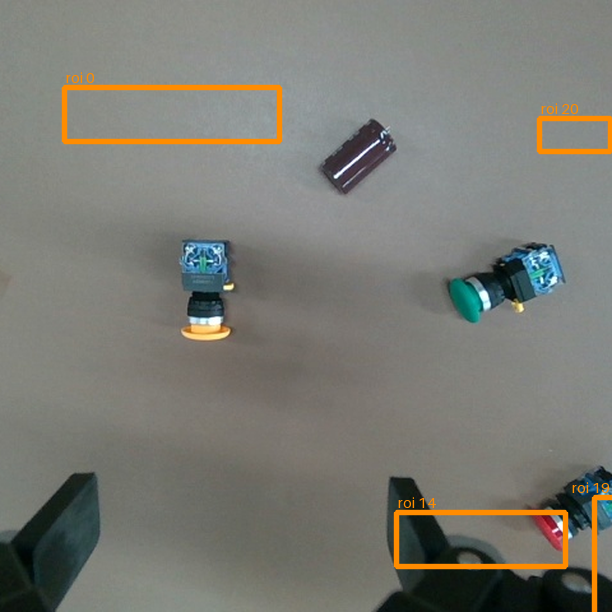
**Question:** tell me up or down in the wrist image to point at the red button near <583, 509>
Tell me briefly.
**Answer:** In the picture, down.

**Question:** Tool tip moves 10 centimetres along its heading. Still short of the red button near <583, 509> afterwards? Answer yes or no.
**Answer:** yes

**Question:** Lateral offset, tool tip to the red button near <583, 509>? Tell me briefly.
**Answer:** For the red button near <583, 509>: 27.6 centimetres right.

